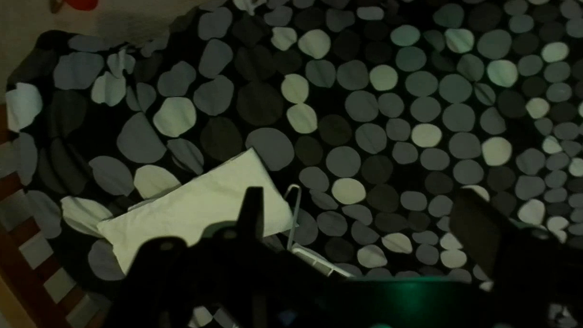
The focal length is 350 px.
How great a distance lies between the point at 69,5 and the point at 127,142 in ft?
3.06

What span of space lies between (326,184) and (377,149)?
109 mm

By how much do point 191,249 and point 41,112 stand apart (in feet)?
2.52

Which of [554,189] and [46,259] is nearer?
[554,189]

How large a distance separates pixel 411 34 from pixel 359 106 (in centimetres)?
13.8

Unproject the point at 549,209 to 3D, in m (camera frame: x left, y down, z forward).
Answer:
(-0.426, 0.075, 0.580)

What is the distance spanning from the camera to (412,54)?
0.55 metres

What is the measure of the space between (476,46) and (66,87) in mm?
758

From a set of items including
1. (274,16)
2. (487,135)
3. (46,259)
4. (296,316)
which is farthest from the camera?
(46,259)

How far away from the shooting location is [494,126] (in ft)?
1.79

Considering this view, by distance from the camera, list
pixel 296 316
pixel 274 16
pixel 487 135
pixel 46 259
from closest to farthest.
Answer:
pixel 296 316 → pixel 487 135 → pixel 274 16 → pixel 46 259

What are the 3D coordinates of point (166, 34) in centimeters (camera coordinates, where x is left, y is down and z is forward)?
(25.3, -26.2, 70.7)

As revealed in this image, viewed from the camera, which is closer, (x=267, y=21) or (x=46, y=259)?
(x=267, y=21)

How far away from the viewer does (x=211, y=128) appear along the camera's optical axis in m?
0.64

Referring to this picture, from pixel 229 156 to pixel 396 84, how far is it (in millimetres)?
312

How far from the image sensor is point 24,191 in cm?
71.9

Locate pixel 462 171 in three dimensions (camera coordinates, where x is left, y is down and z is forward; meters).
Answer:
(-0.276, 0.012, 0.567)

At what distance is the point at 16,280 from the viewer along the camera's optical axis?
676mm

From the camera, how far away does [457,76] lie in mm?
541

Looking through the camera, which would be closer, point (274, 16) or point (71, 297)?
point (274, 16)

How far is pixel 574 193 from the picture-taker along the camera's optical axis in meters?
0.57

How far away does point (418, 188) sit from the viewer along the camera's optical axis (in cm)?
59.5

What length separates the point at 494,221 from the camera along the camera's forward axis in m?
0.13
